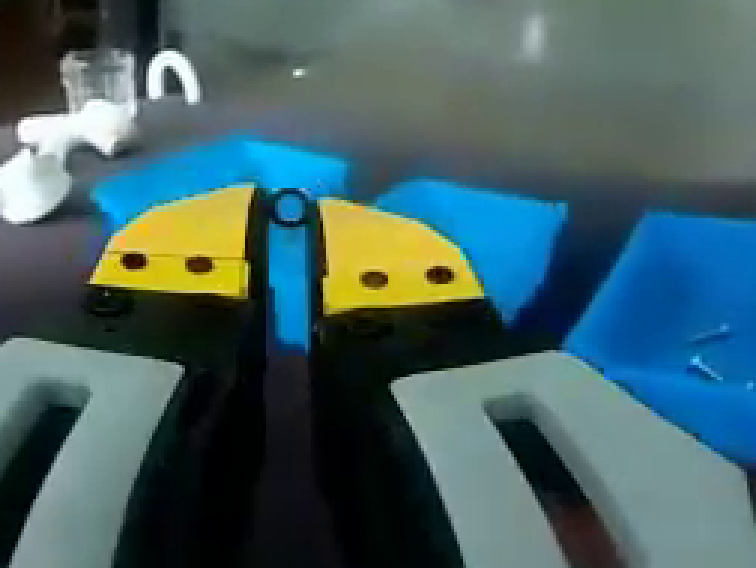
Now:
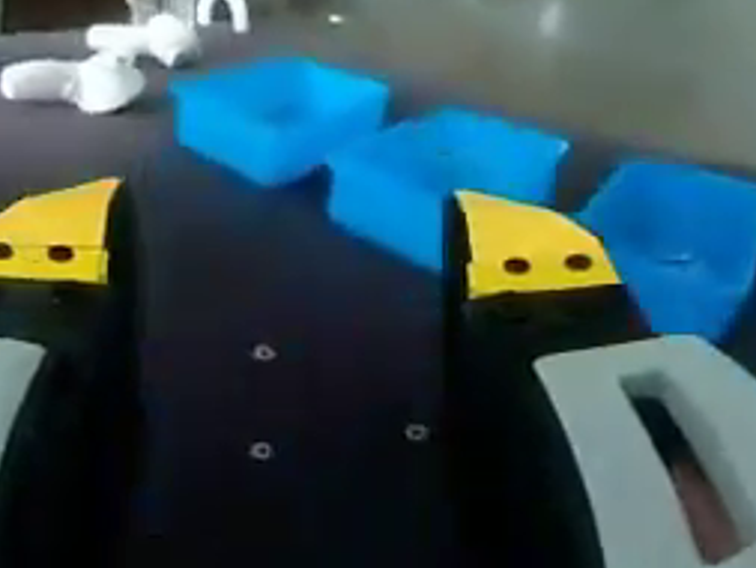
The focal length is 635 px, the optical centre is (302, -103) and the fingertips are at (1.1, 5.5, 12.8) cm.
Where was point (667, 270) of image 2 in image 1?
[705, 365]
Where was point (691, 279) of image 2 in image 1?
[742, 388]
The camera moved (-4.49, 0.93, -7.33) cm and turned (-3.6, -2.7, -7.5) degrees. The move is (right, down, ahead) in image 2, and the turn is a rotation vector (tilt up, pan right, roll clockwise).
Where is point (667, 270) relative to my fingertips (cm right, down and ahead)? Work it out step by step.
Match in image 1: (705, 365)
Lens distortion: too large to triangulate
Depth ≈ 24.8 cm
Right of the camera ≈ 19.0 cm
Down from the camera ≈ 19.4 cm
From the fingertips = (right, down, depth) - fingertips = (19.0, 19.4, 24.8) - (1.1, 5.5, 12.8) = (17.9, 13.9, 12.0) cm
Between the fingers? no
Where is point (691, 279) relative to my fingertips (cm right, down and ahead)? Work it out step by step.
Match in image 1: (742, 388)
Lens distortion: too large to triangulate
Depth ≈ 23.9 cm
Right of the camera ≈ 20.2 cm
Down from the camera ≈ 19.8 cm
From the fingertips = (right, down, depth) - fingertips = (20.2, 19.8, 23.9) - (1.1, 5.5, 12.8) = (19.1, 14.3, 11.1) cm
Between the fingers? no
